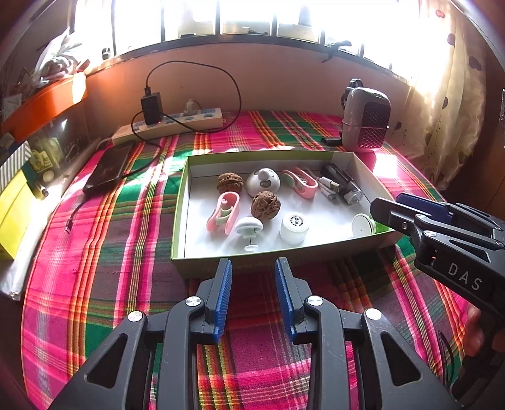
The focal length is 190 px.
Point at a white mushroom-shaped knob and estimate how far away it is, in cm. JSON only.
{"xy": [248, 228], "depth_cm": 17.3}
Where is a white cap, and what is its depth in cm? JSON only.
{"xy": [294, 228], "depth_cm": 17.6}
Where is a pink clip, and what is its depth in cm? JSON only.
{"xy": [222, 213], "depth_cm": 19.5}
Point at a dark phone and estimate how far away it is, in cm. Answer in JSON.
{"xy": [109, 169], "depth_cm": 25.4}
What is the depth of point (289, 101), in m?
0.47
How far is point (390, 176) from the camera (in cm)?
29.3
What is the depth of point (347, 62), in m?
0.38
